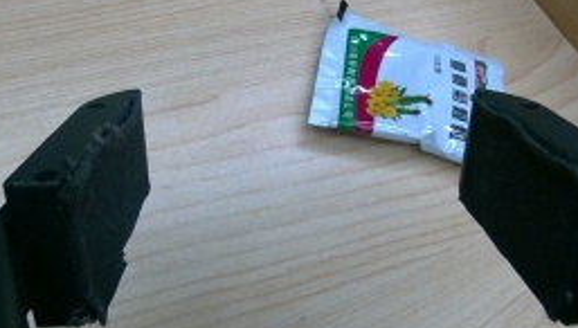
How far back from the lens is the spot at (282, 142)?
~18.3 cm.

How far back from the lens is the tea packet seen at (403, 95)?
~19.2 cm.

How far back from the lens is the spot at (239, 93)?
~18.9 cm.

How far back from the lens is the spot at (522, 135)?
~8.7 cm.

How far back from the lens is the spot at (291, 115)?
~18.9 cm.

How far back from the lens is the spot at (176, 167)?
~17.0 cm.

